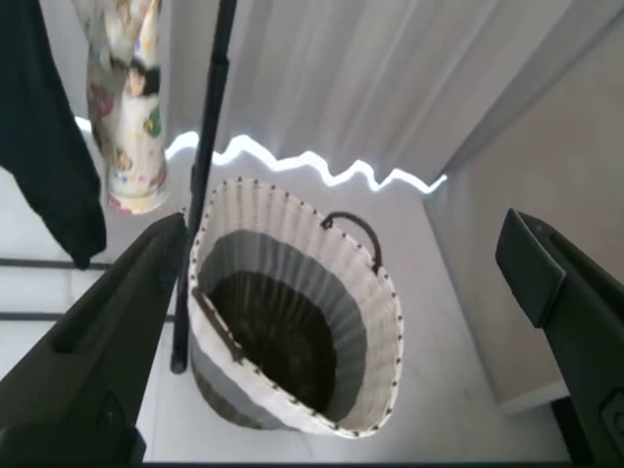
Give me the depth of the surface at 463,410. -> Somewhere near 122.0 centimetres.
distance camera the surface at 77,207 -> Estimated at 62.9 centimetres.
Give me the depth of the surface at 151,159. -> About 50.1 centimetres.
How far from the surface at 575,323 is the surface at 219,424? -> Just about 101.0 centimetres.
